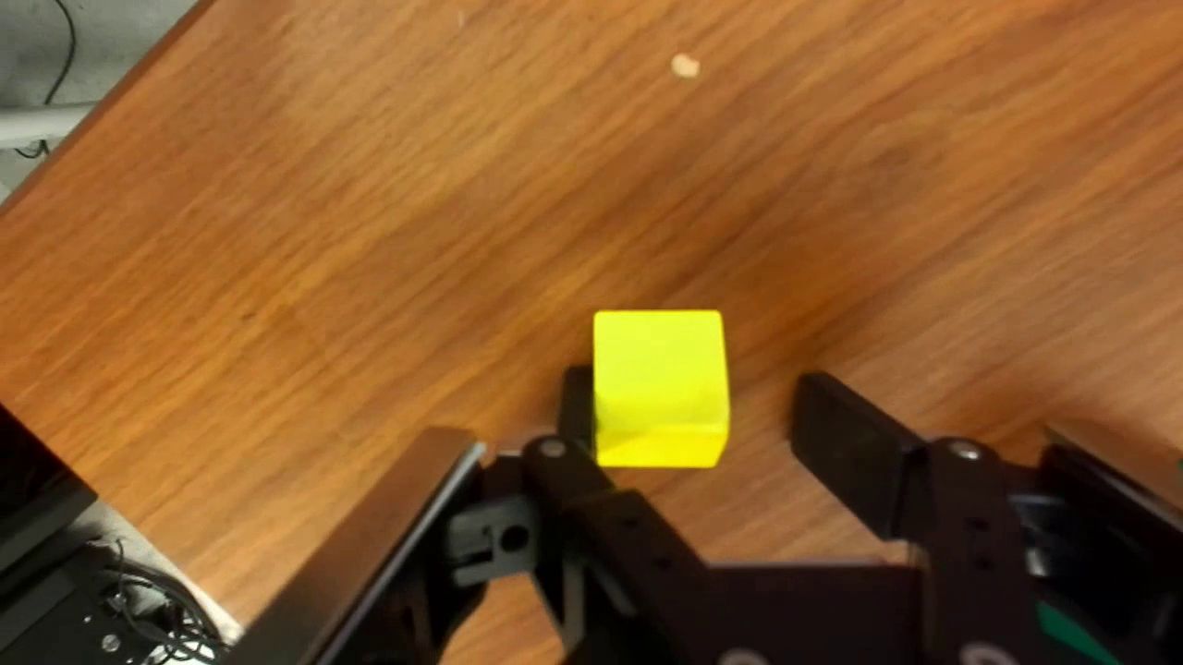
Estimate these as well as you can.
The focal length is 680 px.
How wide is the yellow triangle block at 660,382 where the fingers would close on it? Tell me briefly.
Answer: Maybe 3cm.
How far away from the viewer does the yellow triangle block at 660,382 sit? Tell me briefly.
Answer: Depth: 15cm.
